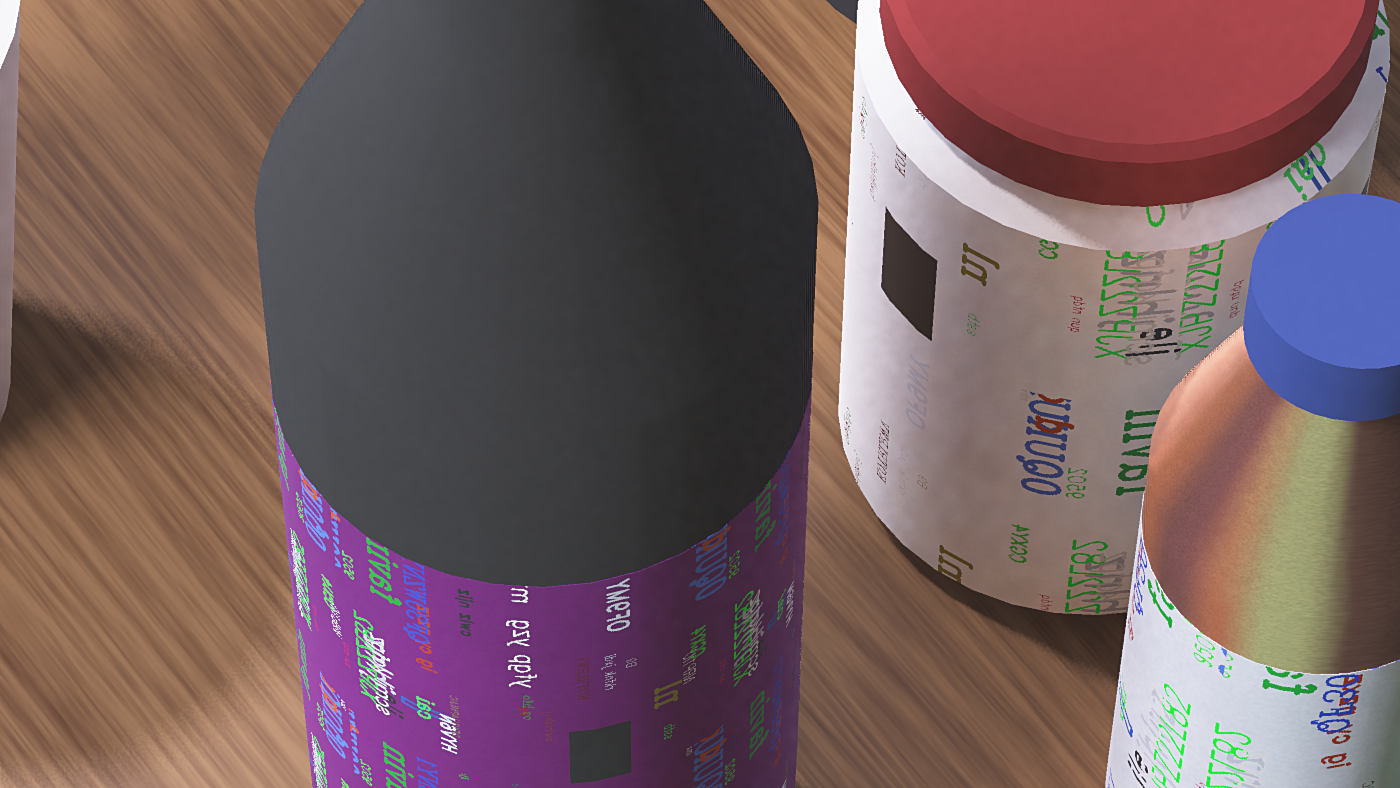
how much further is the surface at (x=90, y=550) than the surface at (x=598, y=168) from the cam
approximately 230mm

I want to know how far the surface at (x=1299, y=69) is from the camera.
approximately 829mm

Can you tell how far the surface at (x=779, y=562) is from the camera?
approximately 786mm

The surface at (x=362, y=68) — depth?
approximately 712mm

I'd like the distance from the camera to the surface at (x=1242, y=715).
approximately 826mm

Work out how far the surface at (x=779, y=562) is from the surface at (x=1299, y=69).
approximately 115mm

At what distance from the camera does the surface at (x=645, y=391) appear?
approximately 723mm

